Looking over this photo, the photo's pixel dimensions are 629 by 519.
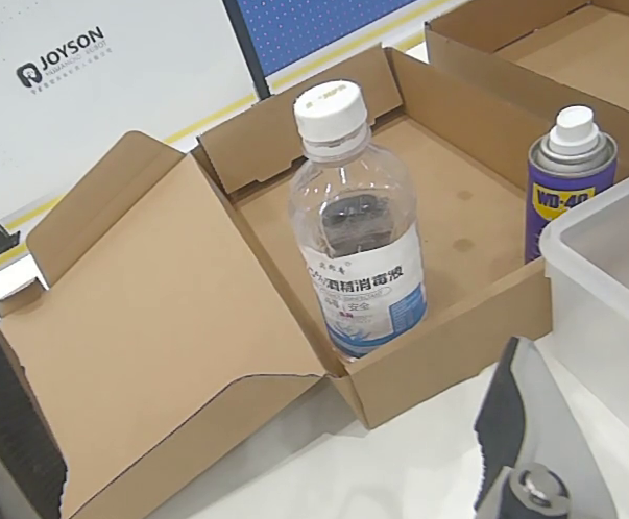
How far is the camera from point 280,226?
46.7cm

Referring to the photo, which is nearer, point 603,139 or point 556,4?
point 603,139

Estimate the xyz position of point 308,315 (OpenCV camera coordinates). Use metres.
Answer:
(-0.005, 0.042, 0.381)

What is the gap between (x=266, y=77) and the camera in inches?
99.61

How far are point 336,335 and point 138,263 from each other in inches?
7.96

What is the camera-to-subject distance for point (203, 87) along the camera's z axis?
2429 millimetres

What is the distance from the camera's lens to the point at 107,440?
1.025 feet

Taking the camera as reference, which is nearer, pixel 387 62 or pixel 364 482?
pixel 364 482

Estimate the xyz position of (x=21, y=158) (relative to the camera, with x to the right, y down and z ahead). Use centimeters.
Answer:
(-137.5, -48.6, 224.0)

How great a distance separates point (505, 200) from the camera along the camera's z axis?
0.417 m

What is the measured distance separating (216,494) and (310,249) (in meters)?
0.168

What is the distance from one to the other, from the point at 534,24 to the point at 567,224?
1.365 ft

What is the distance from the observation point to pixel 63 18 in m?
2.032

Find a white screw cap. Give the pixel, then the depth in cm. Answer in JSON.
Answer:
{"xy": [331, 114], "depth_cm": 22.0}

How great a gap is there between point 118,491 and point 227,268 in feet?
0.540

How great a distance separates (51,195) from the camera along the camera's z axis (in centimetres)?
238.5

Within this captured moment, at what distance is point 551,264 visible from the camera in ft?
0.821

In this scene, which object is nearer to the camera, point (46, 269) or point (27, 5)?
point (46, 269)
